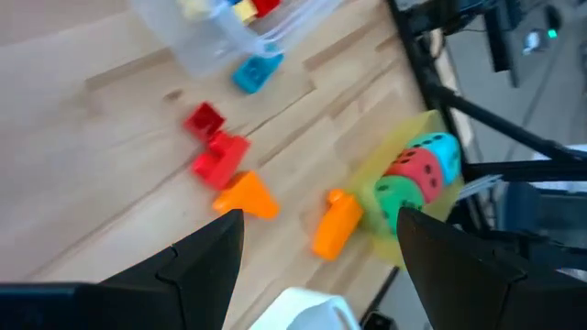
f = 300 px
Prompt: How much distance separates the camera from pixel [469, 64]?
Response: 102.5in.

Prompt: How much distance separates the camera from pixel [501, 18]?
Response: 33.3in.

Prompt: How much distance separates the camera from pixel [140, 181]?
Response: 11.8in.

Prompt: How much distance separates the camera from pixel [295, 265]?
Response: 16.4in.

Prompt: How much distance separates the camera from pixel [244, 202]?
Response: 13.3in.

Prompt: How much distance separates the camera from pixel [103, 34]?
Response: 11.2in.

